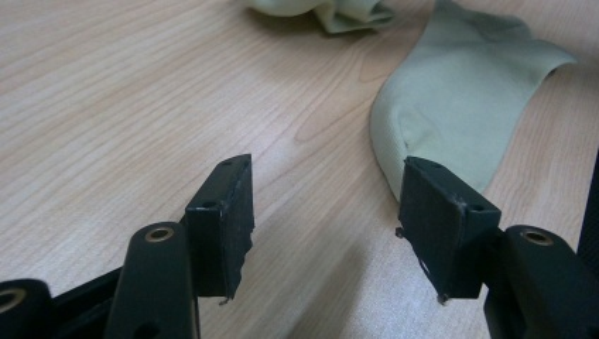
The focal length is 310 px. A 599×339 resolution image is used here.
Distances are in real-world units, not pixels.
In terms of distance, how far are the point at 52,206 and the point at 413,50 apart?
202mm

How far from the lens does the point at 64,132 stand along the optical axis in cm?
12.7

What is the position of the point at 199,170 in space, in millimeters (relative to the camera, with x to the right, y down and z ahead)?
(-41, 0, 127)

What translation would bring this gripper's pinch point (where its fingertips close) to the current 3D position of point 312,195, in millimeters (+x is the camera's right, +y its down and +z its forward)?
(-4, 3, 15)

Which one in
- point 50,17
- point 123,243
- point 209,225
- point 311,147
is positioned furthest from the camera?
point 50,17

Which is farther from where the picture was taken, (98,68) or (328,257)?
(98,68)

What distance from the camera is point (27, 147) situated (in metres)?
0.12

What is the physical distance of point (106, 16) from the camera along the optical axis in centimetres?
17.0

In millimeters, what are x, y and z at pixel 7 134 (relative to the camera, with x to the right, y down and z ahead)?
(-118, -14, 123)

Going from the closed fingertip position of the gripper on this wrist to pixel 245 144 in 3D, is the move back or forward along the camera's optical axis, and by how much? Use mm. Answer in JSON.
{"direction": "forward", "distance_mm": 24}

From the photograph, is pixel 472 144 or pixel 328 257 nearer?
pixel 328 257

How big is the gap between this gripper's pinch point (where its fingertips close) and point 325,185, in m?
0.02

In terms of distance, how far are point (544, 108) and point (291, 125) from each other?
0.16m

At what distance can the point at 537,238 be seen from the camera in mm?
65

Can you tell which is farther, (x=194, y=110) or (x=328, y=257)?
(x=194, y=110)

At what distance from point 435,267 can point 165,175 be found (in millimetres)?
102

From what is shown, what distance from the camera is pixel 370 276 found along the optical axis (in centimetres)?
11.3

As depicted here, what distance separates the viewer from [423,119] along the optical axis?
0.15 meters

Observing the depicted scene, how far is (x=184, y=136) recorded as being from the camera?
13.5 cm

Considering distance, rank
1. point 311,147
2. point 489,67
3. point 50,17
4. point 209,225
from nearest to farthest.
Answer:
point 209,225, point 311,147, point 50,17, point 489,67

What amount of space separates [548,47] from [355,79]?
128mm

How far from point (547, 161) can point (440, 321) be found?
0.11 m

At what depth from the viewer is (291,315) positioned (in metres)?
0.10

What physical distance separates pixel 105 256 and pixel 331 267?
79 millimetres

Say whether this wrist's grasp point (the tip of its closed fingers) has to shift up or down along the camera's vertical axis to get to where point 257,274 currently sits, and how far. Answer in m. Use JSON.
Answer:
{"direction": "down", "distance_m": 0.030}

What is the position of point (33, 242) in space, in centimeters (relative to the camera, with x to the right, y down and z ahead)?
(-9.0, 2.5, 10.3)

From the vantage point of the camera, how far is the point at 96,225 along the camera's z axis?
109 millimetres
